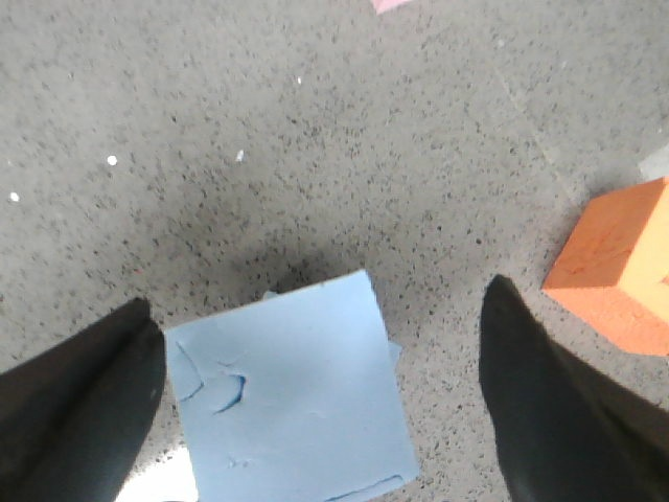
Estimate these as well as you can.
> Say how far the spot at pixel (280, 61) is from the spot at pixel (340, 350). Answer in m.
About 0.186m.
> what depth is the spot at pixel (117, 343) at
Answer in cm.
About 8.6cm.
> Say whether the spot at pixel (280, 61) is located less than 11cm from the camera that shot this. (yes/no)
No.
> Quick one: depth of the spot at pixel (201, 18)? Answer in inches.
About 10.8in.
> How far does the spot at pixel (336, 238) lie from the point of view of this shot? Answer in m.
About 0.268m.
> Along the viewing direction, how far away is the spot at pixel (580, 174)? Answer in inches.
About 11.7in.
